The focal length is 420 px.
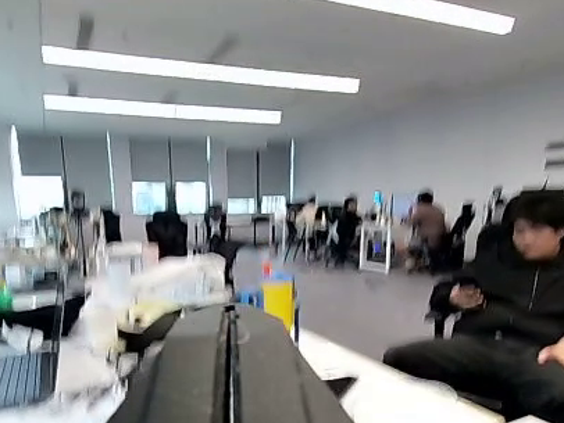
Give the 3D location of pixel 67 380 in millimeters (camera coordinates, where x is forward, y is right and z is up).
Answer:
(812, -462, -361)

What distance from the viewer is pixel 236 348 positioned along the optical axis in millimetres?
73

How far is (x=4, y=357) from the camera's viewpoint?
0.923 meters

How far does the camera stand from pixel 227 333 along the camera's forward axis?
0.080 meters

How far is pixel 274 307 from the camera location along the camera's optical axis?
3.078 feet

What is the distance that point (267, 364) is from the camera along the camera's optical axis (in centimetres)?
7.0

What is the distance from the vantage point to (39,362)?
0.884 metres

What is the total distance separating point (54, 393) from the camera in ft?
2.467

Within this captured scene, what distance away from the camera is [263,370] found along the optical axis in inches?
2.68

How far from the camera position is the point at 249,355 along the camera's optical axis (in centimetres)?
7.1
